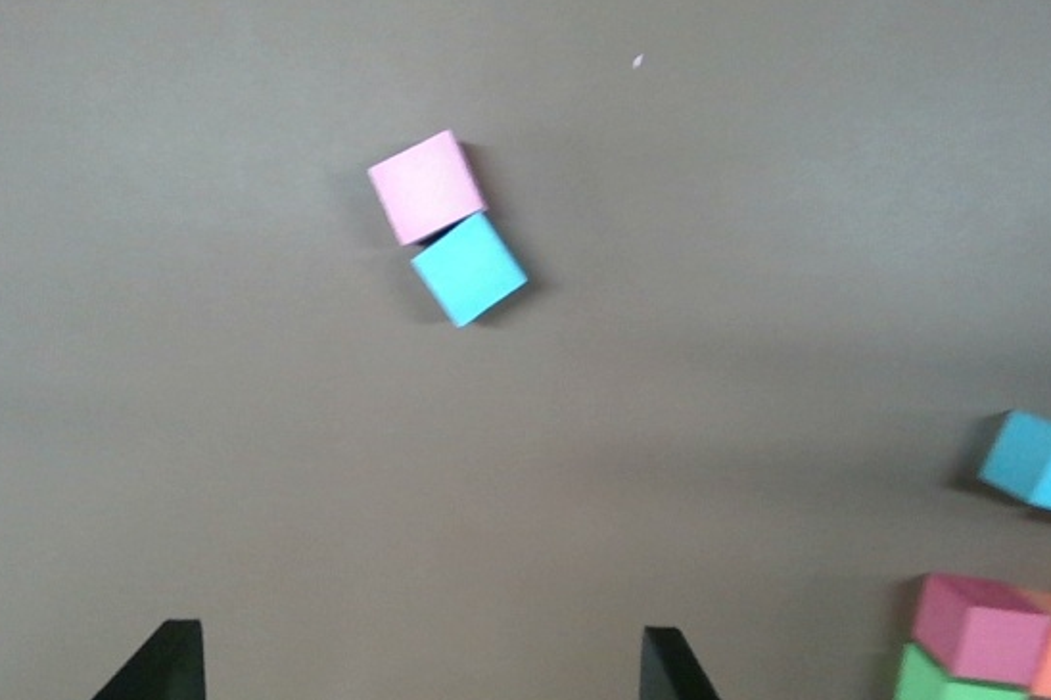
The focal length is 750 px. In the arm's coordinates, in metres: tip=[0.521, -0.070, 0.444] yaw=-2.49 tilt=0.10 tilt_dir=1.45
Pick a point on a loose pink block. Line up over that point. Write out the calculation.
Loose pink block: pixel (426, 183)
Spot straight below the gripper: (498, 370)
Error right in the image ≈ -0.046 m
Error up in the image ≈ 0.144 m
Image right, in the arm's axes = (cos(yaw), sin(yaw)) = (cos(-2.49), sin(-2.49)) = (-0.795, -0.606)
Image up, in the arm's axes = (-sin(yaw), cos(yaw)) = (0.606, -0.795)
Move = error right * image right + error up * image up = -0.046 * (-0.795, -0.606) + 0.144 * (0.606, -0.795) = (0.124, -0.087) m
Goal = tip + move = (0.521, -0.070) + (0.124, -0.087) = (0.645, -0.157) m
Length of the move = sqrt(0.124^2 + (-0.087)^2) = 0.151 m
Lined up before moving (within 0.02 m)? 0.151 >= 0.02, so no
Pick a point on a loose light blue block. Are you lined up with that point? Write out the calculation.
Loose light blue block: pixel (470, 269)
Spot straight below the gripper: (498, 370)
Error right in the image ≈ -0.016 m
Error up in the image ≈ 0.083 m
Image right, in the arm's axes = (cos(yaw), sin(yaw)) = (cos(-2.49), sin(-2.49)) = (-0.795, -0.606)
Image up, in the arm's axes = (-sin(yaw), cos(yaw)) = (0.606, -0.795)
Move = error right * image right + error up * image up = -0.016 * (-0.795, -0.606) + 0.083 * (0.606, -0.795) = (0.063, -0.056) m
Goal = tip + move = (0.521, -0.070) + (0.063, -0.056) = (0.584, -0.126) m
Length of the move = sqrt(0.063^2 + (-0.056)^2) = 0.084 m
Lined up (within 0.02 m)? 0.084 >= 0.02, so no
